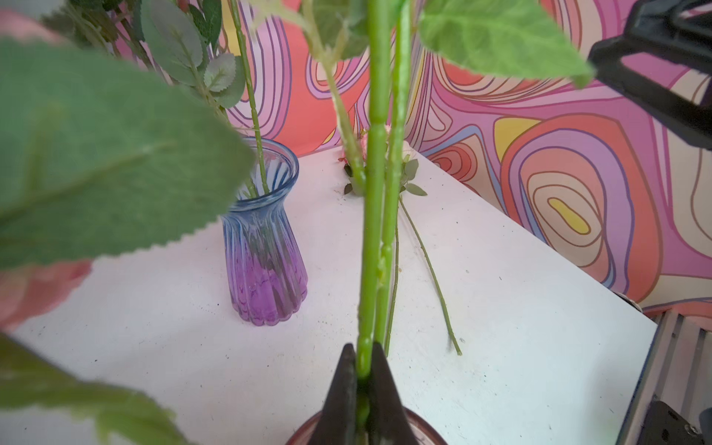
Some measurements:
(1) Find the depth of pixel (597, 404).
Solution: It's 33.4 cm away.
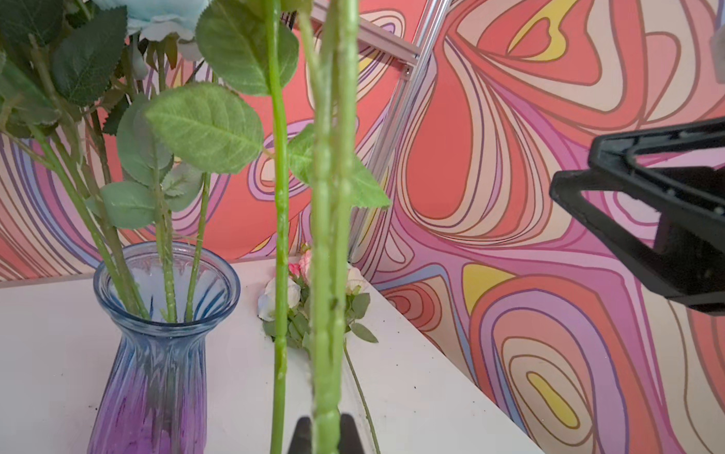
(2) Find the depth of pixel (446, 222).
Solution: It's 75.0 cm away.
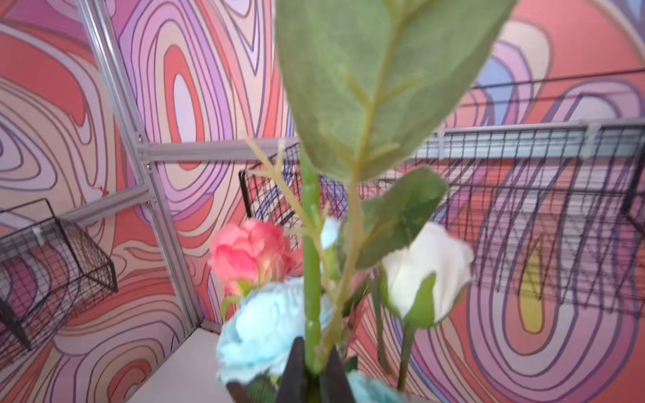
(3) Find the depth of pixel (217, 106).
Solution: It's 50.0 cm away.
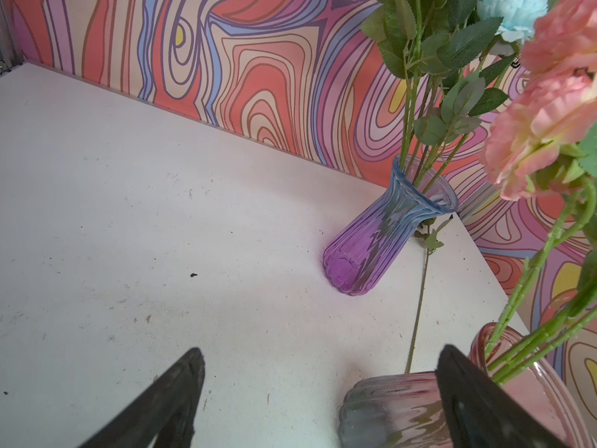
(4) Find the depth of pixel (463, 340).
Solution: It's 47.2 cm away.
